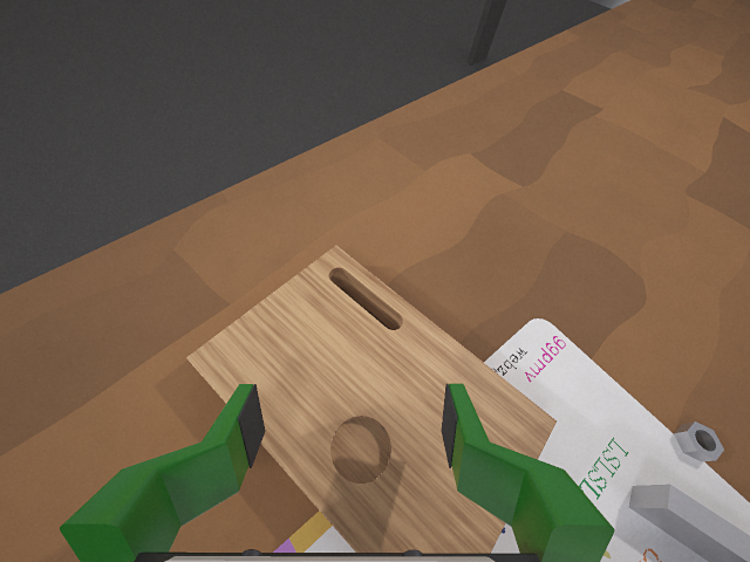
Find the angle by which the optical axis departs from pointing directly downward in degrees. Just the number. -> 34
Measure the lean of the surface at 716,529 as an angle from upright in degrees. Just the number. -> 90
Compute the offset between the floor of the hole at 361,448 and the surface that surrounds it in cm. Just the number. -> 0.6
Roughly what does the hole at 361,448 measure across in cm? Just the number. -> 2.6
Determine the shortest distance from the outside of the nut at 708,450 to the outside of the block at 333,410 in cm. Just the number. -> 8.0
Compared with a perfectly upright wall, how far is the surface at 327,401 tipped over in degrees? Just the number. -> 90
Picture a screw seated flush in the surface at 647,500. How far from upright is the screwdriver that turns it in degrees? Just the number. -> 90
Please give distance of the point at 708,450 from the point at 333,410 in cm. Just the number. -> 19.7
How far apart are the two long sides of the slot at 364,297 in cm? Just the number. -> 1.1
